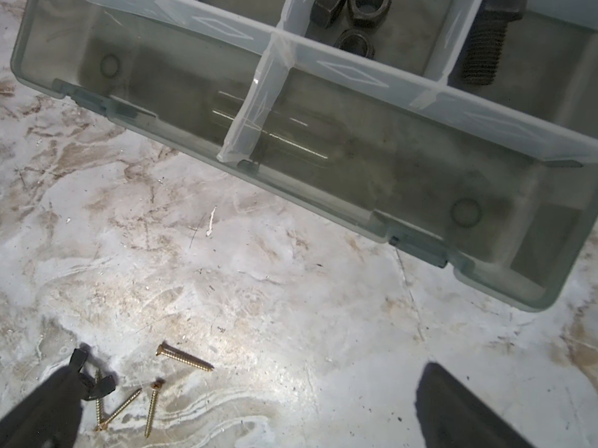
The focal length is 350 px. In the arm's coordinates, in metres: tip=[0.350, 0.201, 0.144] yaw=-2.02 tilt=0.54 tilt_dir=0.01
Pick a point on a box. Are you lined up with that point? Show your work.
Box: pixel (484, 254)
Where the gripper would land: (299, 273)
Offset right in the image ≈ 0.102 m
Offset up in the image ≈ 0.015 m
Image right, in the arm's axes = (cos(yaw), sin(yaw)) = (cos(-2.02), sin(-2.02)) = (-0.434, -0.901)
Image up, in the arm's axes = (-sin(yaw), cos(yaw)) = (0.901, -0.434)
Move = offset right · image right + offset up · image up = 0.102 · (-0.434, -0.901) + 0.015 · (0.901, -0.434) = (-0.031, -0.098) m
Target = tip + move = (0.350, 0.201) + (-0.031, -0.098) = (0.319, 0.103) m
Distance to move = √((-0.031)² + (-0.098)²) = 0.103 m
Lined up (within 0.02 m)? 0.103 ≥ 0.02, so no
